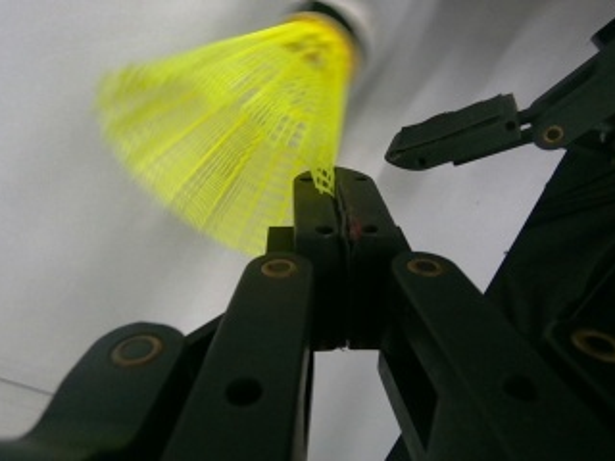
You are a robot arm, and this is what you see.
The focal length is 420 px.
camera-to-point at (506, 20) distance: 17.5 centimetres.
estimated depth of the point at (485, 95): 18.0 centimetres.
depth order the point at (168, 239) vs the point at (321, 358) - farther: The point at (321, 358).
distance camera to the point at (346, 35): 10.8 centimetres.
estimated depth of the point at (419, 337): 6.6 centimetres.
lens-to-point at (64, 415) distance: 4.9 centimetres.
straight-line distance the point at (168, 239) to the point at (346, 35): 9.8 centimetres.
